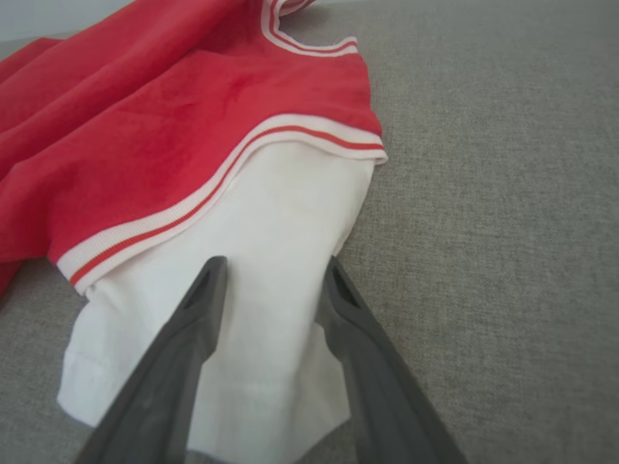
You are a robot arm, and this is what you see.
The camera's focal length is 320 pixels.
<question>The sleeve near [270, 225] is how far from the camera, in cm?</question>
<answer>11.7 cm.</answer>
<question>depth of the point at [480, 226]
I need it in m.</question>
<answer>0.119 m.</answer>
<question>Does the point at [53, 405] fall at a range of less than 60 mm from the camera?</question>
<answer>No.</answer>
